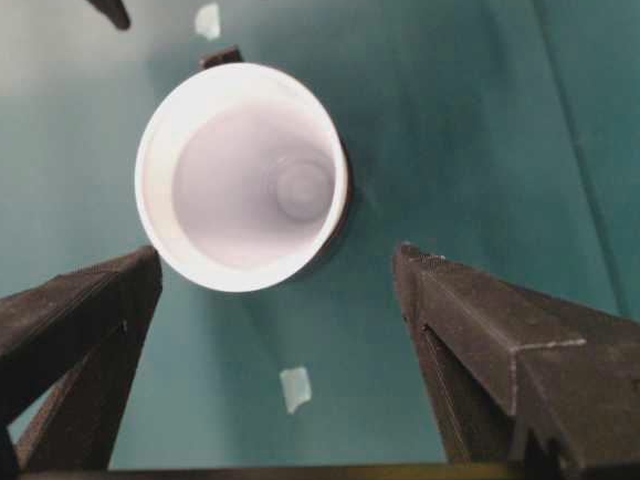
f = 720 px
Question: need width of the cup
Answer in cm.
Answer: 7.7 centimetres

